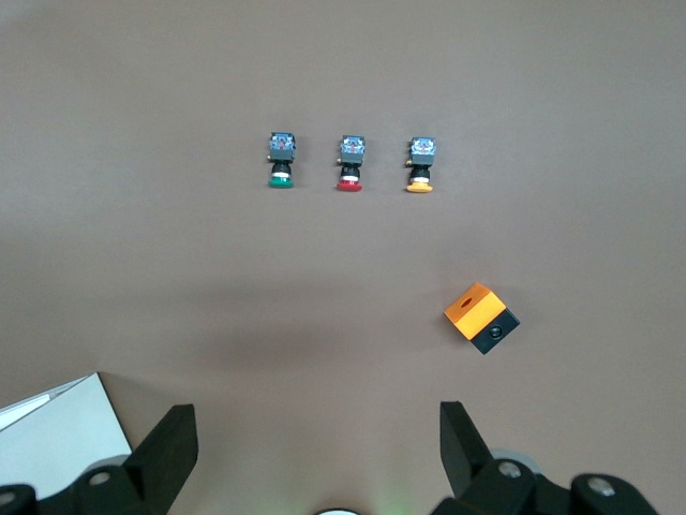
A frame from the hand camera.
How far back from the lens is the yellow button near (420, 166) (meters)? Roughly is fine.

0.63 meters from the camera.

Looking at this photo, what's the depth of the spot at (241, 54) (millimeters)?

It's 628 millimeters away.

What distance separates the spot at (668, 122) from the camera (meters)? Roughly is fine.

It's 0.63 meters away.

